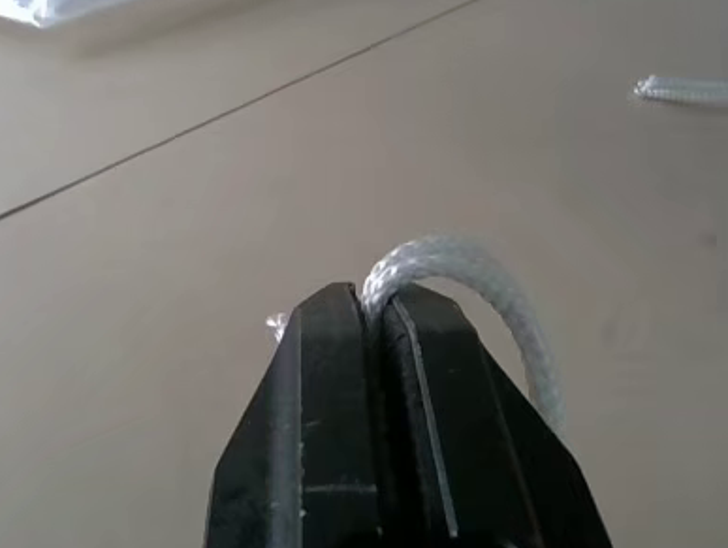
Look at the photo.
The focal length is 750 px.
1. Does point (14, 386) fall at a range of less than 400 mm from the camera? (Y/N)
Y
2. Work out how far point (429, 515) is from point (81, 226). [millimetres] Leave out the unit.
181
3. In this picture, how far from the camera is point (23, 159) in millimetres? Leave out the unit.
230
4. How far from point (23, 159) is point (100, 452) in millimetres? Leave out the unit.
118
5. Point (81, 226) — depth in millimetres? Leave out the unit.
214
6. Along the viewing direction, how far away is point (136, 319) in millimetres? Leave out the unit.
187
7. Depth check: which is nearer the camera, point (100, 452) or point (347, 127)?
point (100, 452)
